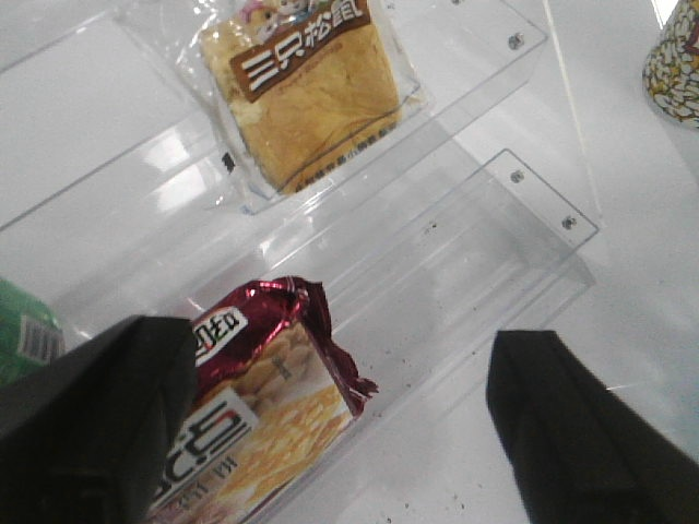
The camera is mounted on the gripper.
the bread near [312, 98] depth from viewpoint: 8.9 inches
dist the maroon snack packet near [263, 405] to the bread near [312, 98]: 5.1 inches
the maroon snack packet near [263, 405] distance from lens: 8.8 inches
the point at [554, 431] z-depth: 3.1 inches
